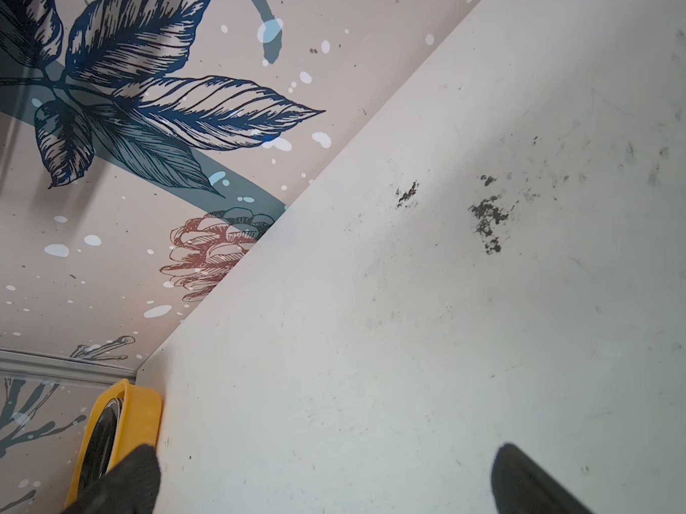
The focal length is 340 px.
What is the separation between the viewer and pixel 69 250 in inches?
20.55

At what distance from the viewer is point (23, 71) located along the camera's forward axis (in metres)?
0.347

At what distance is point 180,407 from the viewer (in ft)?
1.819

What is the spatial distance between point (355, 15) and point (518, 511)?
41.6 cm

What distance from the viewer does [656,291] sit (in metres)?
0.190

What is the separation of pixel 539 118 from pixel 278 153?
314 millimetres

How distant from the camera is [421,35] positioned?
39.5 centimetres

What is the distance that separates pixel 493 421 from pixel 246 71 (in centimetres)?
40.2

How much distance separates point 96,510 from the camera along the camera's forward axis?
66mm

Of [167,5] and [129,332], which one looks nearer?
[167,5]

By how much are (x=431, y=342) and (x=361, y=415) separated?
3.47 inches

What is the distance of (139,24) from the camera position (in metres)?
0.340

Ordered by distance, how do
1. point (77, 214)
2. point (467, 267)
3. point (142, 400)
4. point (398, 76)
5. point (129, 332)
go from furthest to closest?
1. point (129, 332)
2. point (142, 400)
3. point (77, 214)
4. point (398, 76)
5. point (467, 267)

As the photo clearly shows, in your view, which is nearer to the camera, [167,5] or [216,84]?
[167,5]

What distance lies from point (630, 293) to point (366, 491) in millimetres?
222

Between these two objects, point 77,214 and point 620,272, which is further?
point 77,214

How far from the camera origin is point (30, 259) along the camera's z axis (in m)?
0.521

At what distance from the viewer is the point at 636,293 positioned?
0.196m

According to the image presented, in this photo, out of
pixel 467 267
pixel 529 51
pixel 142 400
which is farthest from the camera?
pixel 142 400

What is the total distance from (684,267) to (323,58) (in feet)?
1.191

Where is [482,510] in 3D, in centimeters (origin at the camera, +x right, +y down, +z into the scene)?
(8.5, 14.6, 20.9)

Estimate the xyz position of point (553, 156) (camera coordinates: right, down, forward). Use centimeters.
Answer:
(14.9, -6.6, 25.1)

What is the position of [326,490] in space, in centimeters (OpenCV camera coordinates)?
(-1.5, 19.3, 29.3)
